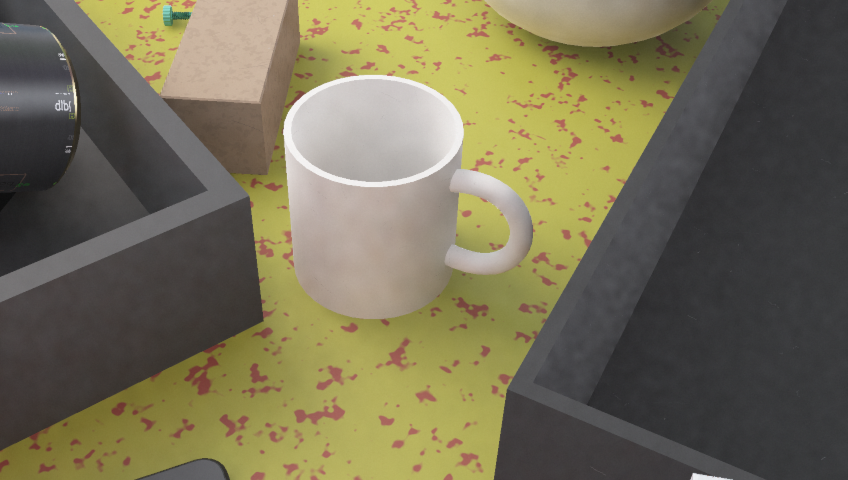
Distance between the spot at pixel (439, 279) and the mug seen at (387, 222) please
Report lengths in centimeters. A rough figure will do.
6 cm

Distance between the box seen at (235, 78) and the spot at pixel (770, 346) please
Report lengths in centimeters. A rough figure will do.
28 cm

Distance between the spot at pixel (137, 360) and the spot at pixel (673, 452) please
Report lengths in centimeters. A rough figure will do.
24 cm

Distance between the spot at pixel (169, 118) and the spot at pixel (245, 391) please
Report lengths in centimeters. A rough figure will do.
12 cm

At what distance from the camera does the spot at pixel (169, 118) appear in centimeters? A rough figure will do.
44 cm

Quick one: depth of the mug seen at (387, 222) in centimeters? A rough figure will do.
42 cm

For the box seen at (235, 78) and the spot at pixel (750, 384), whose distance to the camera is larger?
the box seen at (235, 78)

depth from camera for the spot at pixel (439, 279)
Report lengths in centimeters. A rough figure will do.
47 cm

